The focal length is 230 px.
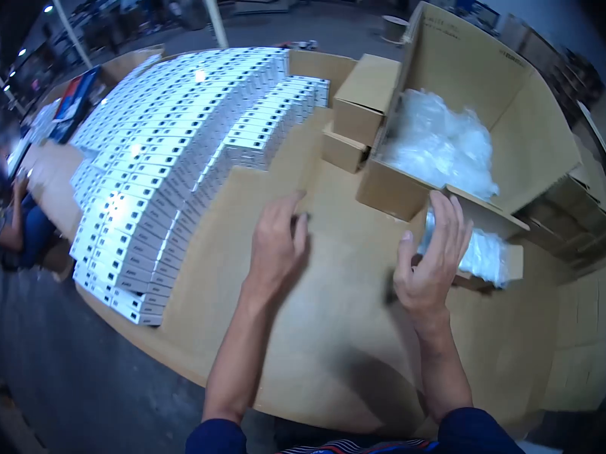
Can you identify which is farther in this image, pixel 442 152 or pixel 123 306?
pixel 442 152

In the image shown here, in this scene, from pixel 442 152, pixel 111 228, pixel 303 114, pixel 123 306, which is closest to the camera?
pixel 111 228

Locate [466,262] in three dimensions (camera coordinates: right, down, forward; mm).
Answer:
(307, 65, 355)

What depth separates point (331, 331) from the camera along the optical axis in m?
0.400

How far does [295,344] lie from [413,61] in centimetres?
64.6

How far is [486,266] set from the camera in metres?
0.344

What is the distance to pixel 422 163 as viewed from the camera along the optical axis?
0.383 metres

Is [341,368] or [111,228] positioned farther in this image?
[341,368]

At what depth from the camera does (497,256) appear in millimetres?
347

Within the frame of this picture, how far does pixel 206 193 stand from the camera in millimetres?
473

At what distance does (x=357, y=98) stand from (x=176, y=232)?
1.405 feet

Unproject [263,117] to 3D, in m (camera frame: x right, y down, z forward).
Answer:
(-0.089, -0.251, 0.486)

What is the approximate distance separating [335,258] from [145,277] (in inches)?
14.46

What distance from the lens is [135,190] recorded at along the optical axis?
0.326 metres

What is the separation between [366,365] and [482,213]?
345 mm

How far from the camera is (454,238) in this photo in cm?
24.2

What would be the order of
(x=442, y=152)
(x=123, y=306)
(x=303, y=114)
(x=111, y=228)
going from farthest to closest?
1. (x=303, y=114)
2. (x=442, y=152)
3. (x=123, y=306)
4. (x=111, y=228)

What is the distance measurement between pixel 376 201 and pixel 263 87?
1.245 feet

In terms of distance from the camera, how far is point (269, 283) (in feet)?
1.086

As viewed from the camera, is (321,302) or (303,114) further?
(303,114)

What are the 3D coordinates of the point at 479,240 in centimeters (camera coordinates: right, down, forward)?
(35.2, 2.6, 36.6)

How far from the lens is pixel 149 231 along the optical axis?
0.335 meters

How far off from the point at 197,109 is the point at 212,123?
4.6 centimetres
